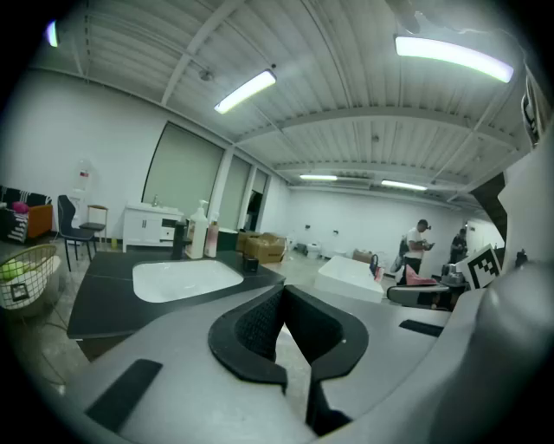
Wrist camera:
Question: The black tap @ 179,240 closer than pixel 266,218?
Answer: yep

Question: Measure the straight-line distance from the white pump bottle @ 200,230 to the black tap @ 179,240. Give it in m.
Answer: 0.115 meters

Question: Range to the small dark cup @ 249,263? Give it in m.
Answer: 0.633 meters

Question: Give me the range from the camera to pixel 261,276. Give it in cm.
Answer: 62.8 centimeters

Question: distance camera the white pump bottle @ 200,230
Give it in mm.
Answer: 604 millimeters

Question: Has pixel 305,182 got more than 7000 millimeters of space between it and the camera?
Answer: nope

